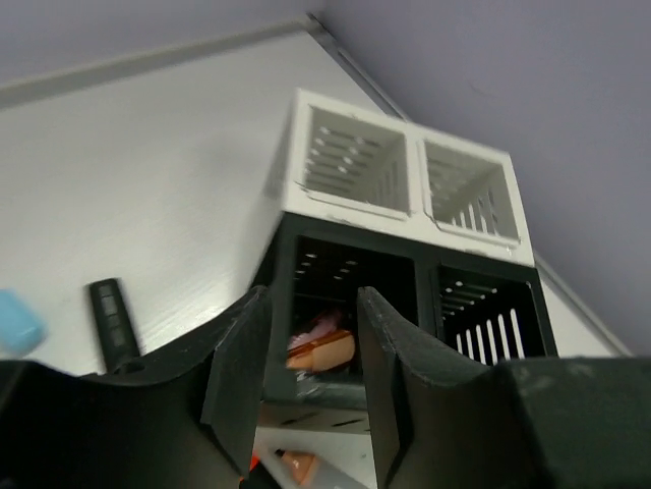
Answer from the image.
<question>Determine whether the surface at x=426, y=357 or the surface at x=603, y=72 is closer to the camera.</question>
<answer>surface at x=426, y=357</answer>
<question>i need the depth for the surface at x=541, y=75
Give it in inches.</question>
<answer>16.8</answer>
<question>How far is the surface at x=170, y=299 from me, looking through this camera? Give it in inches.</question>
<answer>12.4</answer>
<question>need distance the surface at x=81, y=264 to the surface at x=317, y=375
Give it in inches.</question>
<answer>8.7</answer>
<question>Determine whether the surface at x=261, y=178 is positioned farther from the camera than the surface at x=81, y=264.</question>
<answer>yes</answer>
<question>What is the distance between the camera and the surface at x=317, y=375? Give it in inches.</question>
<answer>7.6</answer>
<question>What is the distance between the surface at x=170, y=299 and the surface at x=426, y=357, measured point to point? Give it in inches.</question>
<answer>10.9</answer>
